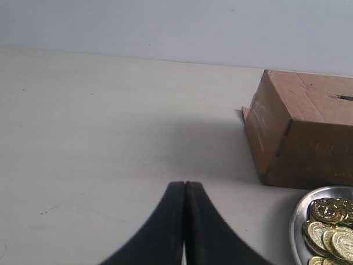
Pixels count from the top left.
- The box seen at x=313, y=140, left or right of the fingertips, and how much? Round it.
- Right: 0.14 m
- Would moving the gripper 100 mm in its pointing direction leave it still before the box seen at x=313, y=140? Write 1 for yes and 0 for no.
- 1
